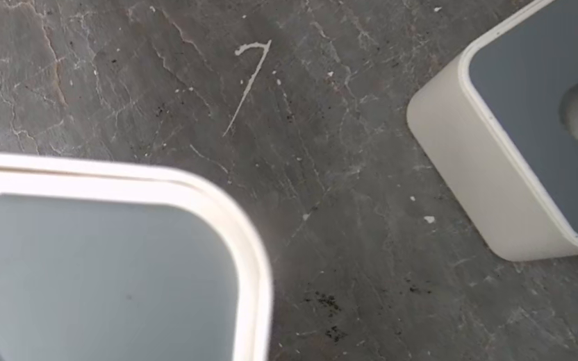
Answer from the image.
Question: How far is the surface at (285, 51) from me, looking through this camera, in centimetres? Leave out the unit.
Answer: 36.0

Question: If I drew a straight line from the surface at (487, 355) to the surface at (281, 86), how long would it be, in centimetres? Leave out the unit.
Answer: 21.0

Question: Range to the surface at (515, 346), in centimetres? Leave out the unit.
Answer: 34.8

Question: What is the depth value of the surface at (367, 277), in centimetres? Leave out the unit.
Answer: 33.8

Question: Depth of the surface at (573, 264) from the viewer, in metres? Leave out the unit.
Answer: 0.368

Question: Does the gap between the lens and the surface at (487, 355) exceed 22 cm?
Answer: yes

